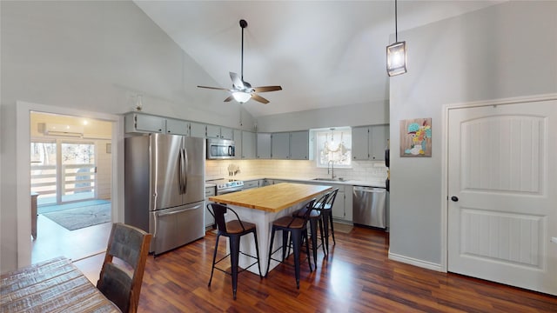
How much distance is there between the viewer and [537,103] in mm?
2334

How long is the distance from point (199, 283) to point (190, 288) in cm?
12

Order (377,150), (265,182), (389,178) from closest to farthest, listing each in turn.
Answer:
(389,178), (377,150), (265,182)

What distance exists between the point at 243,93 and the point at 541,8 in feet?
10.6

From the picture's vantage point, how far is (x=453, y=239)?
8.95 feet

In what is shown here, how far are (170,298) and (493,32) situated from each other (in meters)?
4.44

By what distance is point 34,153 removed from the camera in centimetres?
604

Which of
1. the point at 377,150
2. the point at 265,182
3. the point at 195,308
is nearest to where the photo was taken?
the point at 195,308

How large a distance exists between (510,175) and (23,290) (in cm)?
404

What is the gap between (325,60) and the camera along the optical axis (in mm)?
3850

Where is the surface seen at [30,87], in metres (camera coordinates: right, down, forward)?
(-2.96, -0.83, 2.68)

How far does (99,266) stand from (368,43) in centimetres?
483

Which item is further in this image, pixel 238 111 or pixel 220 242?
pixel 238 111

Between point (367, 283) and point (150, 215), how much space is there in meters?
2.96

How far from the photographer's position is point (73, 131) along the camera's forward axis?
6.54 m

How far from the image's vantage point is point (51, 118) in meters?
6.20

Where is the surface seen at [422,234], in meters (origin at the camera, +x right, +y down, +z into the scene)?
(1.84, 1.00, 2.86)

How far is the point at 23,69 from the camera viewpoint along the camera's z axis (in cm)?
262

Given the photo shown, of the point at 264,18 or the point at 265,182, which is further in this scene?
the point at 265,182

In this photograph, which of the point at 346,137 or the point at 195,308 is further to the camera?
the point at 346,137

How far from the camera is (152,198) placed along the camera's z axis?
3.21 m

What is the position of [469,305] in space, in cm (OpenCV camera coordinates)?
(181, 142, 213)

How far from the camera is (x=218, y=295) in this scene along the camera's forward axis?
2285 mm
